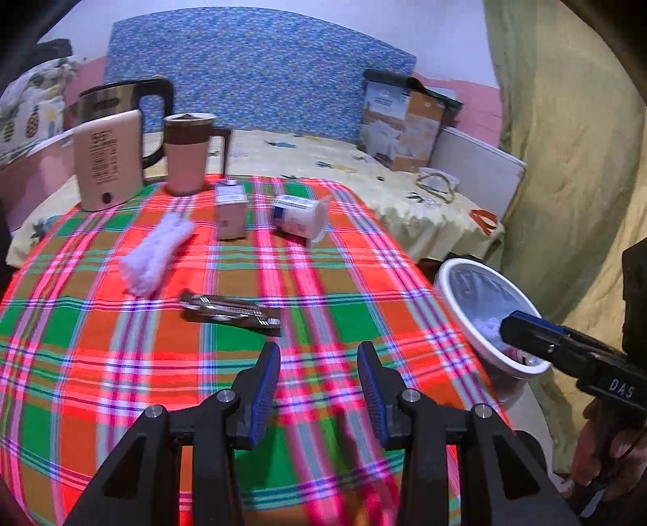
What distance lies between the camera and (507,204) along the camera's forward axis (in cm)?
91.3

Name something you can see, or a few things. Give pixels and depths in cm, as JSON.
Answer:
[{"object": "plaid tablecloth", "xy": [161, 364], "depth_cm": 15.1}, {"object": "dark wrapper", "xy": [230, 311], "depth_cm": 19.3}]

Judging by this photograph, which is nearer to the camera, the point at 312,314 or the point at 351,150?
the point at 312,314

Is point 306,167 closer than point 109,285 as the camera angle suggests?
No

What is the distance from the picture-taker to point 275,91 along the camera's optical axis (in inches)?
42.72

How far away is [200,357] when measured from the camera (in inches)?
6.56

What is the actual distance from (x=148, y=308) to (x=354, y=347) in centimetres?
18.8

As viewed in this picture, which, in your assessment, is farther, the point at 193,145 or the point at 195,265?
the point at 193,145

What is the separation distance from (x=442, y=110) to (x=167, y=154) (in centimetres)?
143.1

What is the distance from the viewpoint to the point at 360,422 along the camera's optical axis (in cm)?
15.6

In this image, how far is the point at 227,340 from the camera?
0.606ft

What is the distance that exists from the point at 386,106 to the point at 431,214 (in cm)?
81.1

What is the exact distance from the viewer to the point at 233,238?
0.944ft

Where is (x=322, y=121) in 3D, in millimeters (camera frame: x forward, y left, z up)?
(1307, -10, 1007)

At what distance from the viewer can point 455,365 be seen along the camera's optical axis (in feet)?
0.697

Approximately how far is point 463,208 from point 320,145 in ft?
2.763

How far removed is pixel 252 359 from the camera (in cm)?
17.8

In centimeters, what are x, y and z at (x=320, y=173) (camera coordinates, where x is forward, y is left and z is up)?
(82.4, 0.0, 39.0)
